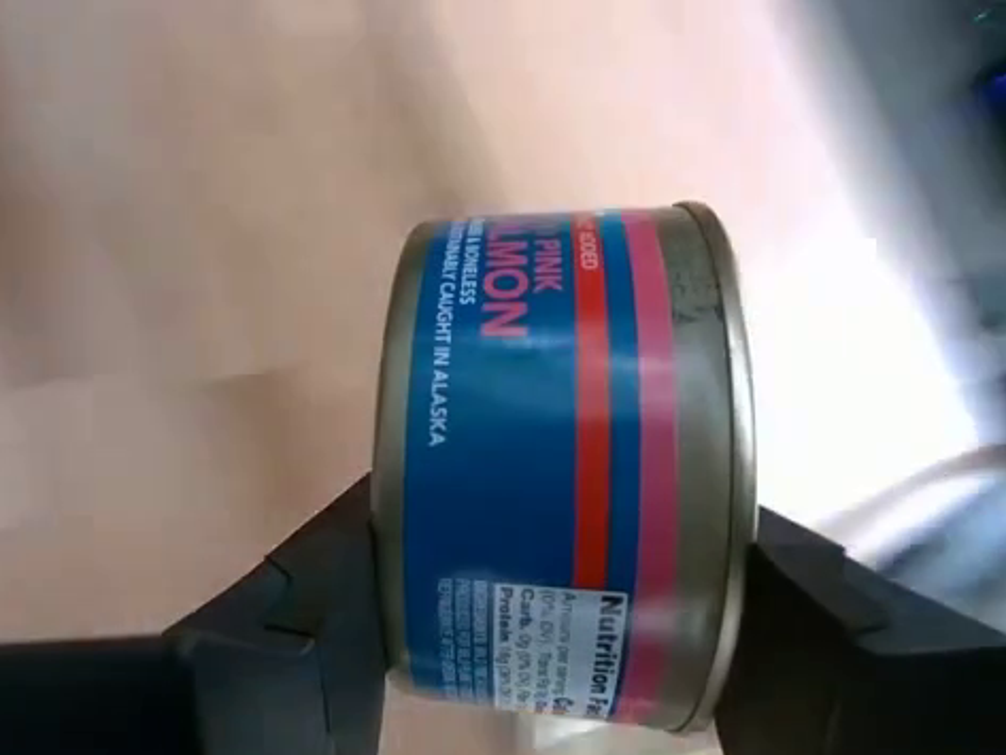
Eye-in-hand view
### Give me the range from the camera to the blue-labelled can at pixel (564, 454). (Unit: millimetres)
Around 76 mm

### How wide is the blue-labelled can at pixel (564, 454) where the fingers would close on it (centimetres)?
Around 4.2 cm

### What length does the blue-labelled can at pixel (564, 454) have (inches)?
Around 2.6 in

